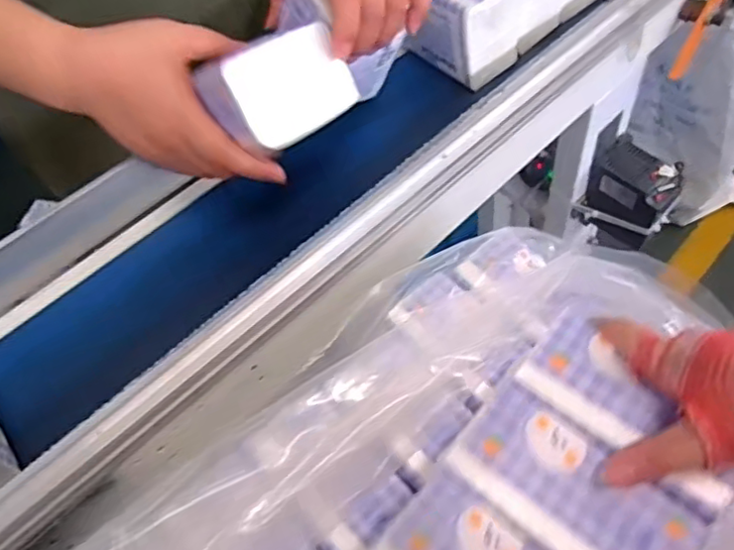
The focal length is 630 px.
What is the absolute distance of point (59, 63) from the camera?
43.8 centimetres

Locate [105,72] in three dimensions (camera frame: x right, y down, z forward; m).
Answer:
(-0.168, -0.133, 0.428)

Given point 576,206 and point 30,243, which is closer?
point 30,243

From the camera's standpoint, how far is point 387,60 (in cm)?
51.7

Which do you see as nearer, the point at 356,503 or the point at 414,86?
the point at 356,503

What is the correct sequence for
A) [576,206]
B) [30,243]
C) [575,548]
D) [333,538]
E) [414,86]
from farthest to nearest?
1. [576,206]
2. [414,86]
3. [30,243]
4. [333,538]
5. [575,548]

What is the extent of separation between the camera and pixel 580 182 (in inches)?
30.77

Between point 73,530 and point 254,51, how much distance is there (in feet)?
1.076

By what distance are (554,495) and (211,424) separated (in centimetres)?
25.8

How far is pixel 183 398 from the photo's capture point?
18.11 inches

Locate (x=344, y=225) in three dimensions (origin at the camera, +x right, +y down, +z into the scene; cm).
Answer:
(-1.5, -4.0, 50.6)

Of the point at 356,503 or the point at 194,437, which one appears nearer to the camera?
the point at 356,503

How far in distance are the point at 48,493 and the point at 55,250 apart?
191mm

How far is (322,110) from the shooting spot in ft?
1.470

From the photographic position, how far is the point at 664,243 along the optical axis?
1543mm

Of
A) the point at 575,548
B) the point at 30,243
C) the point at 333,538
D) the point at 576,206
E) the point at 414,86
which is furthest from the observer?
the point at 576,206

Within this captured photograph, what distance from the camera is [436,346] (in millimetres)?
437

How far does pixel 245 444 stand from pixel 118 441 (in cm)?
8.7

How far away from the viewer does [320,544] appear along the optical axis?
39.1cm

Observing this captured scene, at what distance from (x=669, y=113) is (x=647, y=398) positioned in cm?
117.4

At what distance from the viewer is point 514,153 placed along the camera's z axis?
614 mm

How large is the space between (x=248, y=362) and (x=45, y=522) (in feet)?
0.506

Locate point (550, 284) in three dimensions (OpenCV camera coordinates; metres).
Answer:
(0.119, 0.006, 0.390)
